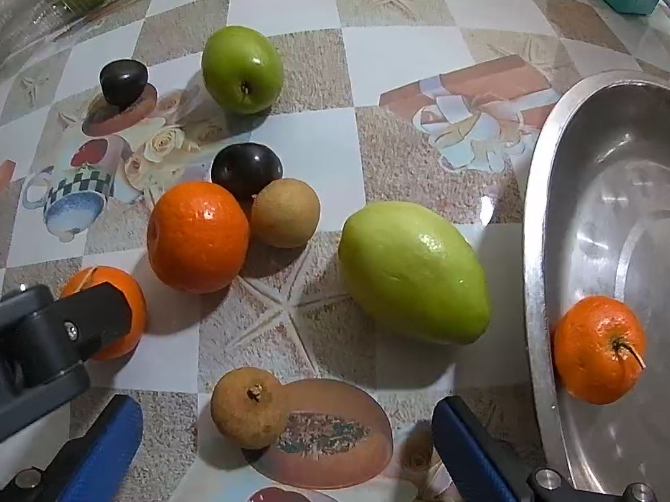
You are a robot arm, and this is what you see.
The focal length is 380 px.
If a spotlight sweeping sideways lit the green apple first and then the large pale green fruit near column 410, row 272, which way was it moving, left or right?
right
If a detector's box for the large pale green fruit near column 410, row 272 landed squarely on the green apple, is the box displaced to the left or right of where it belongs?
left
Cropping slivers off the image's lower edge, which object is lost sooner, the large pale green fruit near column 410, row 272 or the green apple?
the large pale green fruit
